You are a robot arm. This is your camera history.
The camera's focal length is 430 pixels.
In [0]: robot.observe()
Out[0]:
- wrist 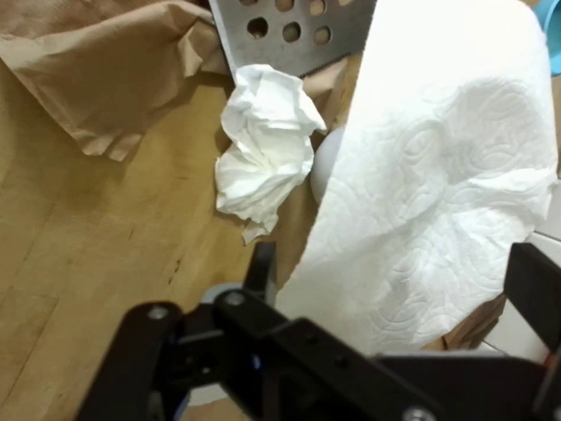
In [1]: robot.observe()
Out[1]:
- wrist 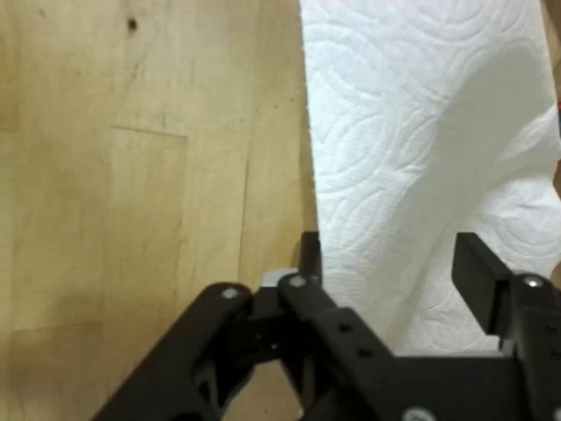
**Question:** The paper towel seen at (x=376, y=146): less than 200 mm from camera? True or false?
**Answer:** true

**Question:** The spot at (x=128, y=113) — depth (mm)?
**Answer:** 134 mm

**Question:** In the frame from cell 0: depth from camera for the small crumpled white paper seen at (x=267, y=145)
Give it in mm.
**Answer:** 241 mm

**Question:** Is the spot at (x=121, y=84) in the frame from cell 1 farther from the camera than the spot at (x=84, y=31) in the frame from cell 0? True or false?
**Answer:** false

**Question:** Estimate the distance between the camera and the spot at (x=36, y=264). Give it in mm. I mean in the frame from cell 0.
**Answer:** 227 mm

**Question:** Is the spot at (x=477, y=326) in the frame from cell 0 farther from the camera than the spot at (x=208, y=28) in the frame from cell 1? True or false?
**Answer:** true

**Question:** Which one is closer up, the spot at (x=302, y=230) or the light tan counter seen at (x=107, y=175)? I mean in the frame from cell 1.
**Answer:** the light tan counter seen at (x=107, y=175)

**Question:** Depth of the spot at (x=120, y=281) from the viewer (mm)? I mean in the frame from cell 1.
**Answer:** 139 mm

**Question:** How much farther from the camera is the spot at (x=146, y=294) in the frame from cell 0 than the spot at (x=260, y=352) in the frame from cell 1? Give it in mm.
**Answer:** 146 mm

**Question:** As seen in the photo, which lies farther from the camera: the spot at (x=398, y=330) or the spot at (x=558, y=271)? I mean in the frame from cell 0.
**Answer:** the spot at (x=398, y=330)

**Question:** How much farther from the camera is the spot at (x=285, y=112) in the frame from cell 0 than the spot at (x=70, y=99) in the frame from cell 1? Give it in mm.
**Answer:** 106 mm

